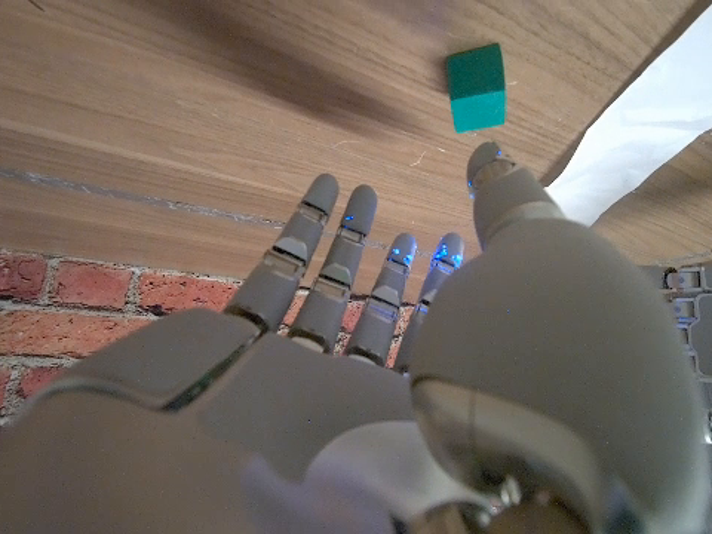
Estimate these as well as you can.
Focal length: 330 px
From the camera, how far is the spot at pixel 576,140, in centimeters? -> ~21.8 cm.
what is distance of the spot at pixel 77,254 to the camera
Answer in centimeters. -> ~49.9 cm.
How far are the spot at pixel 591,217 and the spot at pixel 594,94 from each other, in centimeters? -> ~16.9 cm.
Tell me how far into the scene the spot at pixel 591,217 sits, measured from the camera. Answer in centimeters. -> ~31.1 cm.
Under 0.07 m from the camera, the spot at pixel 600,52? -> No.
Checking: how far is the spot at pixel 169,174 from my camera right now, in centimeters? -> ~28.8 cm.
